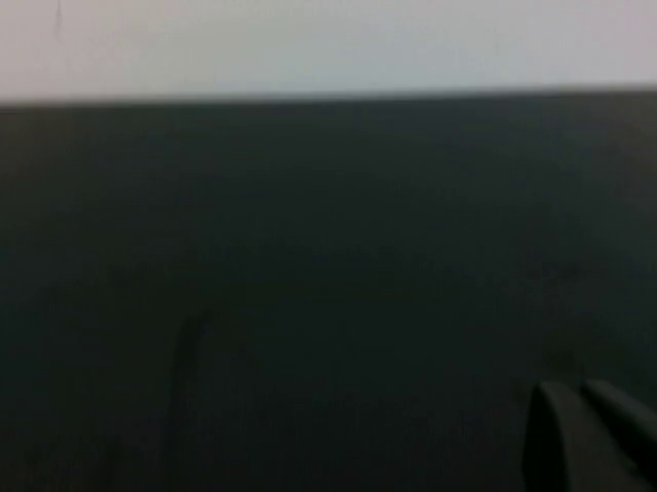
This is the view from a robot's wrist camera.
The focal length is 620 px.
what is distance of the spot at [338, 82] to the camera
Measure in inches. 24.1
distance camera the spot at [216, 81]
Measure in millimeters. 615
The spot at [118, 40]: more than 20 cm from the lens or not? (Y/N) Y
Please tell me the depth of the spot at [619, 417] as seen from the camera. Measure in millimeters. 99
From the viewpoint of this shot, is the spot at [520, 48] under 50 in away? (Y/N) Y
